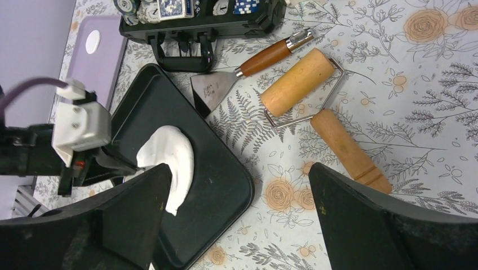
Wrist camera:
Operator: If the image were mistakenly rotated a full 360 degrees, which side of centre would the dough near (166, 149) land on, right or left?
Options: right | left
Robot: left
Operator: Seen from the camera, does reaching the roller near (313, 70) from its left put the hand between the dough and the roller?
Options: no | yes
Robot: yes
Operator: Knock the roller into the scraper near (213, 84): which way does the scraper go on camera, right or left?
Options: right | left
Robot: left
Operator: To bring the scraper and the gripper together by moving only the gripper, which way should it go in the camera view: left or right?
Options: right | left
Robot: left
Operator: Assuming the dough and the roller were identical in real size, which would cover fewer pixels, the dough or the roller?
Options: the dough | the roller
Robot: the dough
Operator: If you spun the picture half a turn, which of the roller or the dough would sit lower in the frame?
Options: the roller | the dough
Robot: the roller
